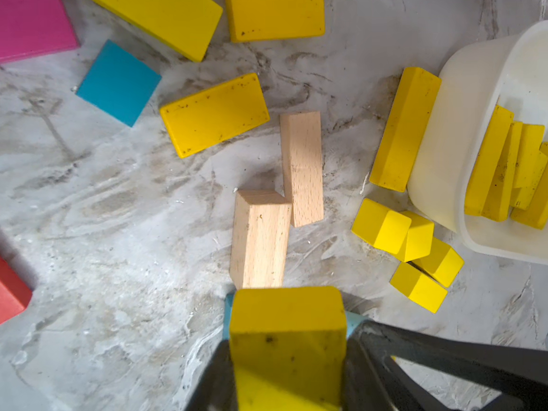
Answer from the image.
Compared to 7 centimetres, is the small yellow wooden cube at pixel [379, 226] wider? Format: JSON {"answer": false}
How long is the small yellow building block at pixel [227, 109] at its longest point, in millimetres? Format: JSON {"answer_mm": 58}
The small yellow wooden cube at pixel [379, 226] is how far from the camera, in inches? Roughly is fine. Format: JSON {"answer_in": 10}
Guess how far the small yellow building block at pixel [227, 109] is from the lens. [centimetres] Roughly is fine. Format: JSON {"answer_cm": 19}
